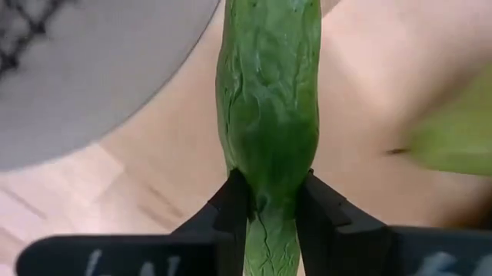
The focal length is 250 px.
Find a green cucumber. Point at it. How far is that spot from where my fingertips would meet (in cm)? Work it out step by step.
Where the fingertips would meet: at (271, 178), depth ≈ 10.9 cm
Green cucumber: at (268, 100), depth ≈ 7.8 cm
Forward = object depth - fingertip depth = 7.8 - 10.9 = -3.1 cm
Right of the fingertips ≈ -0.4 cm
Down from the fingertips ≈ -3.0 cm
Straight-line distance = sqrt(forward^2 + right^2 + down^2) = sqrt((-3.1)^2 + (-0.4)^2 + (-3.0)^2) = 4.3 cm
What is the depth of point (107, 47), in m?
0.142
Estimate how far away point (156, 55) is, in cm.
14.5
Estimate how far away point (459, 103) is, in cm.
13.1
